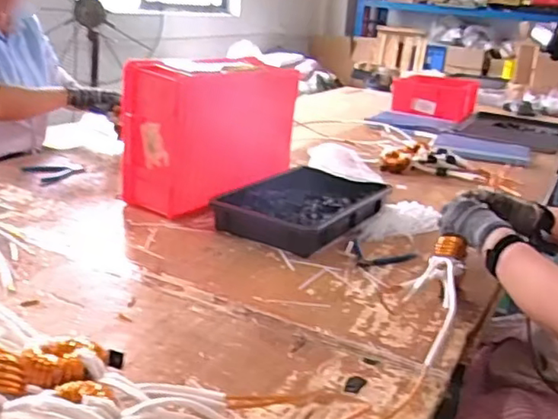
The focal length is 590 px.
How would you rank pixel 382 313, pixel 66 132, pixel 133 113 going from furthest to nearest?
pixel 66 132, pixel 133 113, pixel 382 313

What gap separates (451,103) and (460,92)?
2.43 inches

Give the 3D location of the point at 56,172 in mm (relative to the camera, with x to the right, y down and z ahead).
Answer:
(-516, -86, 1398)

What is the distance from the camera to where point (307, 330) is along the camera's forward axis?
0.814 meters

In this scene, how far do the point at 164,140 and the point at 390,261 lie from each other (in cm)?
47.7

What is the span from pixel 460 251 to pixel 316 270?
23.9cm

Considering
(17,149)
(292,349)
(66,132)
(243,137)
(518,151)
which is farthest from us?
(66,132)

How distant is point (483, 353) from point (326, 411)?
0.574m

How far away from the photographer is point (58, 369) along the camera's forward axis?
1.833 ft

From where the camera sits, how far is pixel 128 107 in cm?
114.4

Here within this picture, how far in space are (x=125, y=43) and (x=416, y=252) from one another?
2.026 meters

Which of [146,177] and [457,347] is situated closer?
[457,347]

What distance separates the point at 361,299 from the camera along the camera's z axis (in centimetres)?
91.8

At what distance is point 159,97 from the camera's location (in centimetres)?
110.0

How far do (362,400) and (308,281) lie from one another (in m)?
0.298

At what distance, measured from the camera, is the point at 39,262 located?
0.962 metres

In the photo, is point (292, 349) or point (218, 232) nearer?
point (292, 349)

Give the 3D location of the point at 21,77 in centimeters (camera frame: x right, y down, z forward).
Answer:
(-64.0, -32.9, 150.3)

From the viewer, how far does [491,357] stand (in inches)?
43.77

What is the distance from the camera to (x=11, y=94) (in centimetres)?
136.6

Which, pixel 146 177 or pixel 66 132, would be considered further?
pixel 66 132

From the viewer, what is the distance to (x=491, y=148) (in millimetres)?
1910

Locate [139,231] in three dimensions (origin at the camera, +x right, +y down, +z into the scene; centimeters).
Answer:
(-25.9, 4.0, 111.3)
